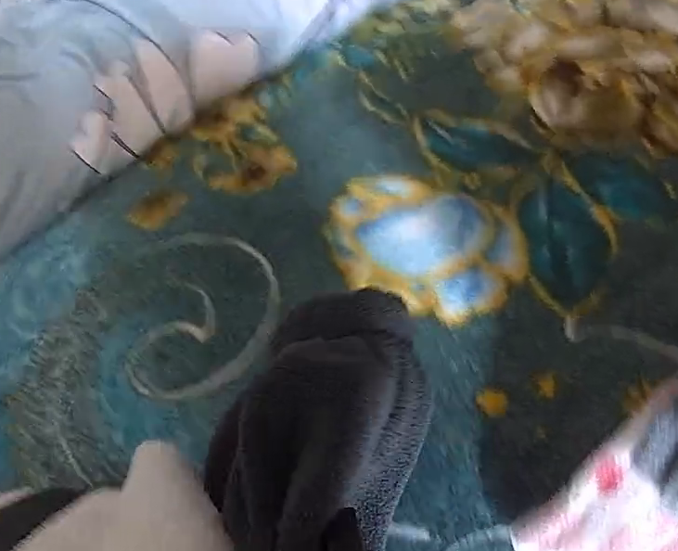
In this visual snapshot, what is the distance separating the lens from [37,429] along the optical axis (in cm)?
22.3

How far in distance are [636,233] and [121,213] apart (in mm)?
244

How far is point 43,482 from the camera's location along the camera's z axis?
0.207 meters

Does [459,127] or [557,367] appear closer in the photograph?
[557,367]

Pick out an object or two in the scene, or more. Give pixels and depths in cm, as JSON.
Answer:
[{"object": "dark fleece", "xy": [325, 410], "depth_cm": 12.6}]

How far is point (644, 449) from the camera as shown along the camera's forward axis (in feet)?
0.419

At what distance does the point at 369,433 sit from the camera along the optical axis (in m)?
0.124

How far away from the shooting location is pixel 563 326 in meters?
0.190

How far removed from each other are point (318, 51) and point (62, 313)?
0.671ft

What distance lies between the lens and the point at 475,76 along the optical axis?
279 mm

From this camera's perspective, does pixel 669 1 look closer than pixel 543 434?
No

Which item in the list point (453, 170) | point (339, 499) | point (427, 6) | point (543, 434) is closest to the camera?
point (339, 499)

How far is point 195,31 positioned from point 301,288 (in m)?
0.177

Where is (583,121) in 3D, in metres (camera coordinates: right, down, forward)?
(0.113, -0.075, 0.245)

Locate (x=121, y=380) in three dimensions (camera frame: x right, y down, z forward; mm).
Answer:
(-91, 43, 226)

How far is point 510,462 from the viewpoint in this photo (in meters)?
0.168

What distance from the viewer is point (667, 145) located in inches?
8.91

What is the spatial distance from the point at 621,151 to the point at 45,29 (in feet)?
1.280
